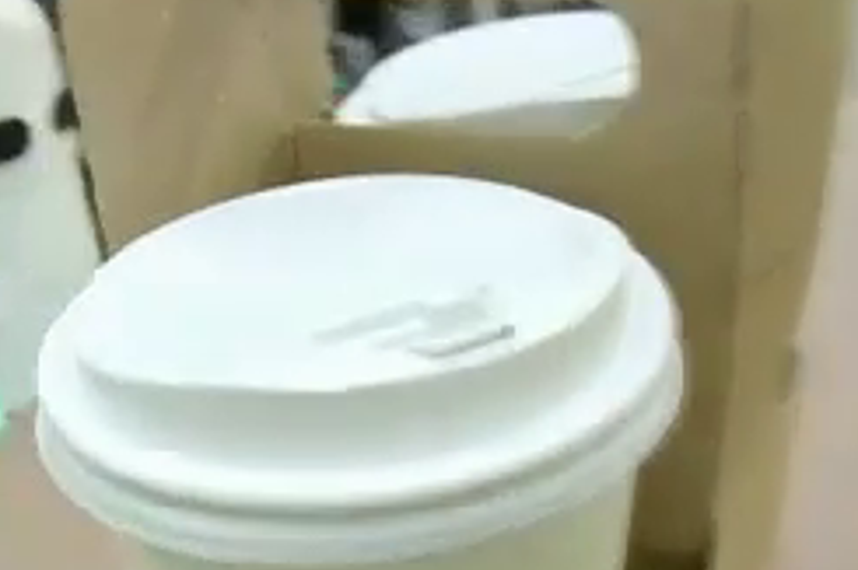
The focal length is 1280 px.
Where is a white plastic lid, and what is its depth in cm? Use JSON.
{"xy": [372, 368], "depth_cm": 14.5}
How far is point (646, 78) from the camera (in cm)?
19.1
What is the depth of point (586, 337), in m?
0.15
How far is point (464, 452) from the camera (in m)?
0.14
